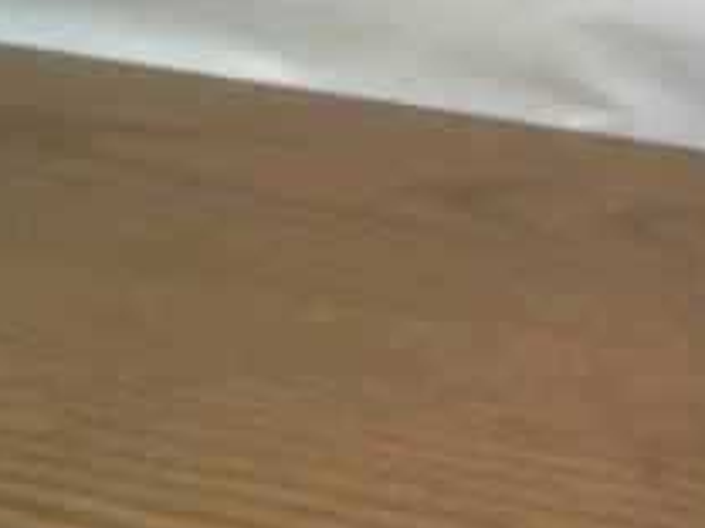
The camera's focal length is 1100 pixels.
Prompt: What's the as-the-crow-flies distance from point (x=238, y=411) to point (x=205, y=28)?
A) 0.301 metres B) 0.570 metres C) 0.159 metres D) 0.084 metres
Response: A

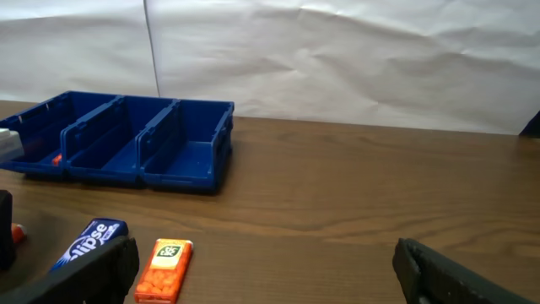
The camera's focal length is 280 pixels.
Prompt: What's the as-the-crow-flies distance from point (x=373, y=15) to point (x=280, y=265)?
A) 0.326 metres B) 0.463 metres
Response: B

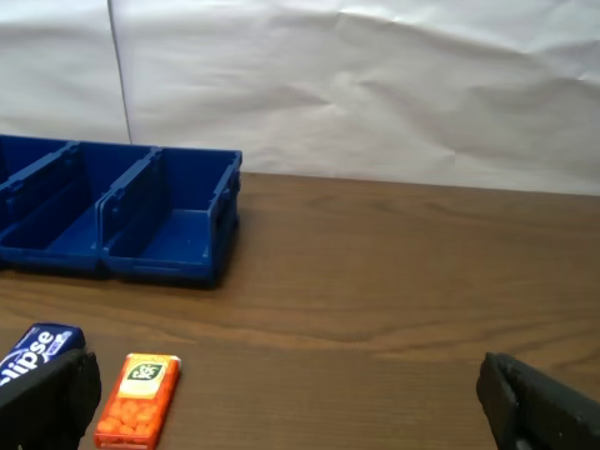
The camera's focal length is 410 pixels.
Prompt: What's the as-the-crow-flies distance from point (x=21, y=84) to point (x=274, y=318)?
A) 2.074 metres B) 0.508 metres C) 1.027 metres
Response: B

